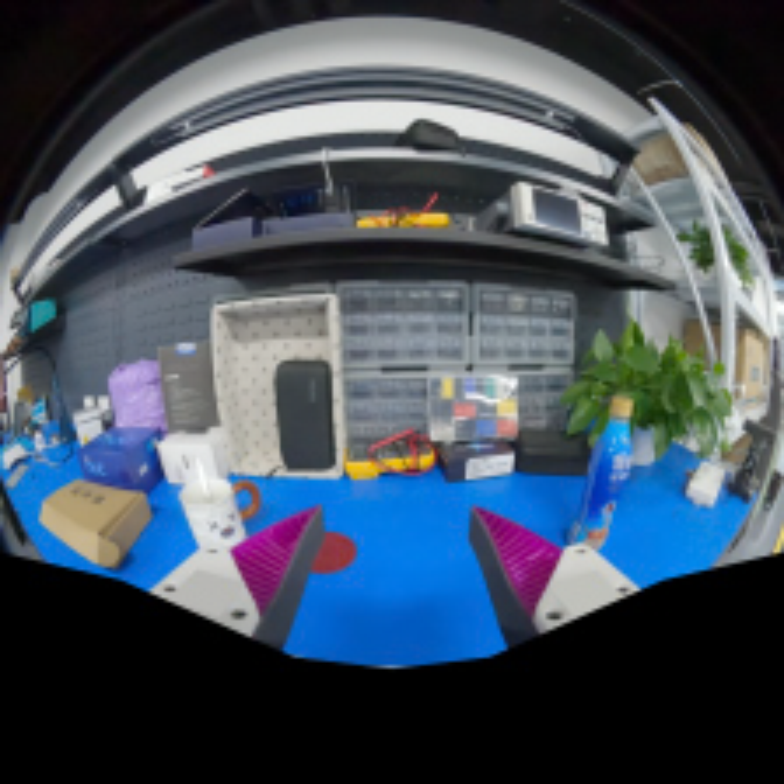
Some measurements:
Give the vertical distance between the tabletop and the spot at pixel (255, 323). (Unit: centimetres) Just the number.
30.6

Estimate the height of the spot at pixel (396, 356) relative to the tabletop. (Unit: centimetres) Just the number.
22.0

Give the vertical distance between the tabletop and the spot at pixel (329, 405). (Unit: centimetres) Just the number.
14.5

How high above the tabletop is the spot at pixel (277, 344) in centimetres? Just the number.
25.8

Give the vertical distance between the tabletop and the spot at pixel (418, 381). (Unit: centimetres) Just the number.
16.6

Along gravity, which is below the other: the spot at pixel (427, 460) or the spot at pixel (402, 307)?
spot at pixel (427, 460)

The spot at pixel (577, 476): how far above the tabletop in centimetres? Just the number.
0.0

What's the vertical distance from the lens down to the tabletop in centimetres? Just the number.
30.7

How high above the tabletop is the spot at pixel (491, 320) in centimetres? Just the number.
30.0

